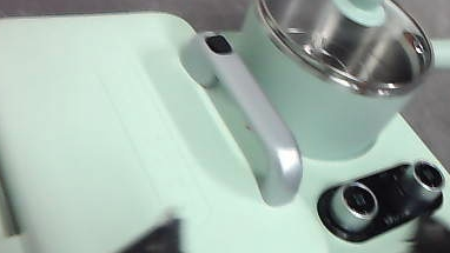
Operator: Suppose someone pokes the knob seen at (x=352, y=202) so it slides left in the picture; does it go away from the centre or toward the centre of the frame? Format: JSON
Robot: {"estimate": "toward the centre"}
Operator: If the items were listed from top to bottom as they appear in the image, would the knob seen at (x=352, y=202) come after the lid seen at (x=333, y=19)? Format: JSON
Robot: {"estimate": "yes"}
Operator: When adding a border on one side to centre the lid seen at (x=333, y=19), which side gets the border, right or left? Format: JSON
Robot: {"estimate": "right"}
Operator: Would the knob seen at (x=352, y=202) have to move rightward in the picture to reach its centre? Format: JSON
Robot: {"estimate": "no"}
